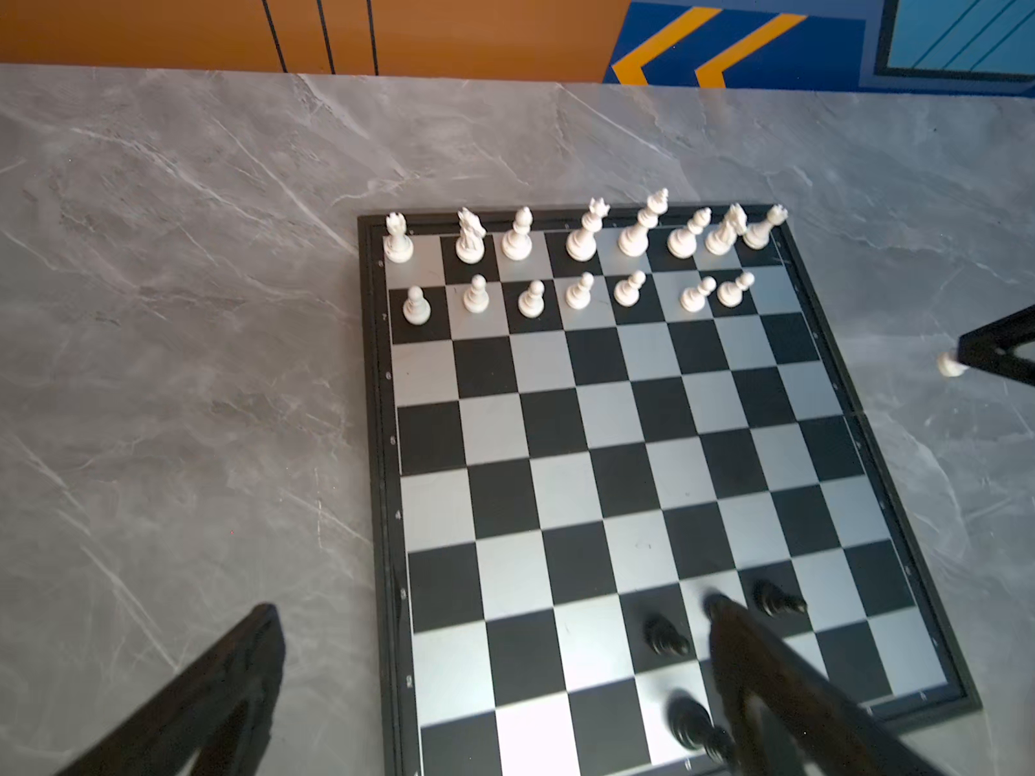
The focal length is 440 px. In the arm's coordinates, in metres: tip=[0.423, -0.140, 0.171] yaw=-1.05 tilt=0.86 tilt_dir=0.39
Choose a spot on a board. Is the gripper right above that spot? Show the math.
Board: at (619, 415)
Where the gripper would land: (454, 596)
Offset right in the image ≈ 0.096 m
Offset up in the image ≈ 0.093 m
Image right, in the arm's axes = (cos(yaw), sin(yaw)) = (cos(-1.05), sin(-1.05)) = (0.498, -0.867)
Image up, in the arm's axes = (-sin(yaw), cos(yaw)) = (0.867, 0.498)
Move = offset right × image right + offset up × image up = 0.096 × (0.498, -0.867) + 0.093 × (0.867, 0.498) = (0.128, -0.037) m
Target = tip + move = (0.423, -0.140) + (0.128, -0.037) = (0.551, -0.177) m
Distance to move = √(0.128² + (-0.037)²) = 0.133 m
Lined up (within 0.02 m)? 0.133 ≥ 0.02, so no
